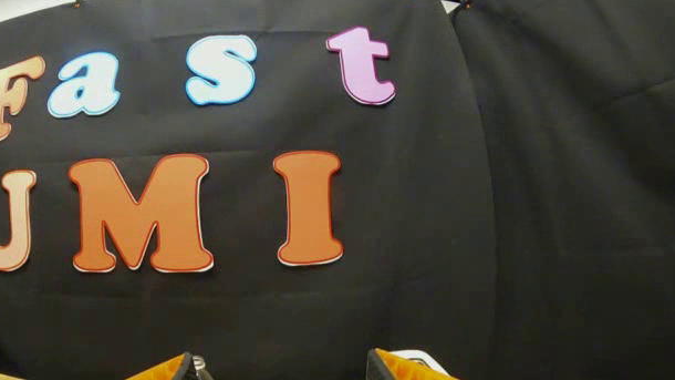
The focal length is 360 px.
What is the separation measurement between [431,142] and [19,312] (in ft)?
4.233

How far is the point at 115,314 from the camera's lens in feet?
2.313

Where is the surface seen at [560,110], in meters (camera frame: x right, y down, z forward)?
(0.604, -0.239, 0.786)

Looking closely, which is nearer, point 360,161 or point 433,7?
point 360,161

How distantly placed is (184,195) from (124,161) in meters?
0.186

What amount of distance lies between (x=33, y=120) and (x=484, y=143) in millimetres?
1337

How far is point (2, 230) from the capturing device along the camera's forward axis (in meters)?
0.631

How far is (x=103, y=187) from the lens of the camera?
2.395 ft

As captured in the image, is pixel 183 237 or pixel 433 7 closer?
pixel 183 237

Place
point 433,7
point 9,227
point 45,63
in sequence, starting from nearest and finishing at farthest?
point 9,227 → point 45,63 → point 433,7

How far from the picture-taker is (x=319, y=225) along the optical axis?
2.913ft

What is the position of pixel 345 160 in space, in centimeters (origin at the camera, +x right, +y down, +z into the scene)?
(2.3, -8.9, 93.7)

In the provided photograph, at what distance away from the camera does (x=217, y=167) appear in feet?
2.712

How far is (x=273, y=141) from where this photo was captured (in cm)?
88.3

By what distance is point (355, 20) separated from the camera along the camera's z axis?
3.330 ft

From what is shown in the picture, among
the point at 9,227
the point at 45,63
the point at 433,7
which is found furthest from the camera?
the point at 433,7

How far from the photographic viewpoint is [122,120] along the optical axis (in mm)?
783

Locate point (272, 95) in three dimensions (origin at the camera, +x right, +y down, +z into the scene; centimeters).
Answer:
(-16.3, -28.1, 89.6)

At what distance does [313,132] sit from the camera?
922 millimetres

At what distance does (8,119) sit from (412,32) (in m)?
1.315

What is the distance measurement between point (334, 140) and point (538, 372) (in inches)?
36.55

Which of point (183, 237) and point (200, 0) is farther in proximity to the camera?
point (200, 0)

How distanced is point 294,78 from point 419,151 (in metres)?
0.413
